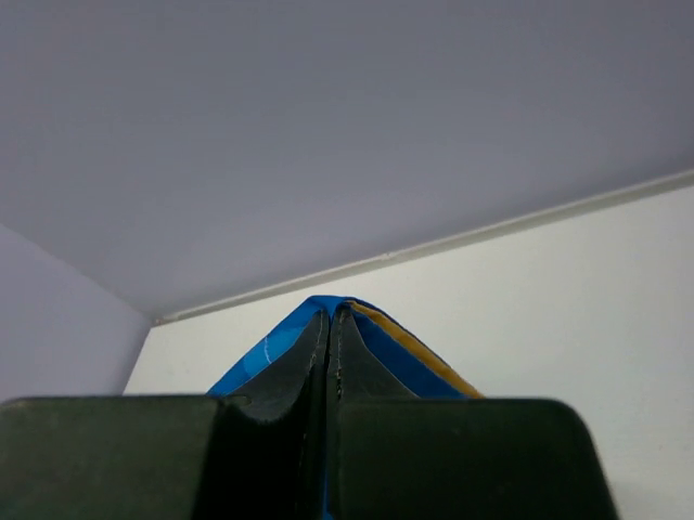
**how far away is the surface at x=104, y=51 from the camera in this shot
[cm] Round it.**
Somewhere near 52 centimetres.

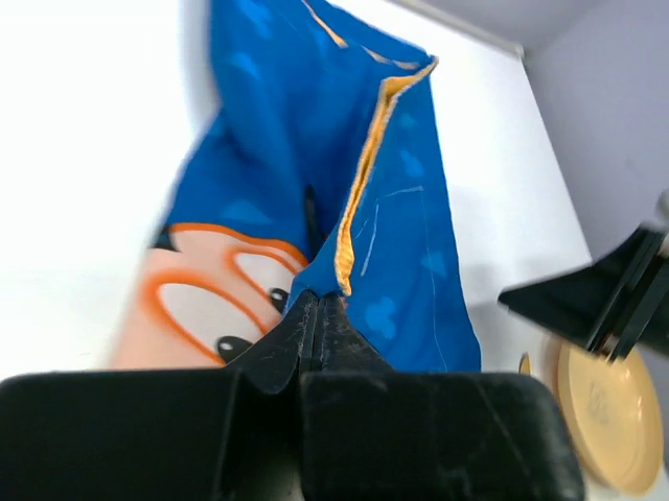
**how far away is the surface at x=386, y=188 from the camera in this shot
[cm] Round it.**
Somewhere near 40 centimetres.

